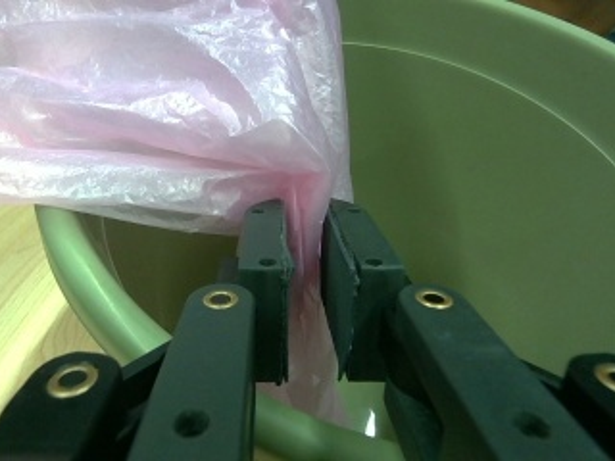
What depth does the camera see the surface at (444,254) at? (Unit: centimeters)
~25.0 cm

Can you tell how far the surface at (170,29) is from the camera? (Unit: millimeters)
~129 mm

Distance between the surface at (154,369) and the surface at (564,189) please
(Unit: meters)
~0.192 m

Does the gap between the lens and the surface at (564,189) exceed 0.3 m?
no

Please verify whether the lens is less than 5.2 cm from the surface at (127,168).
no

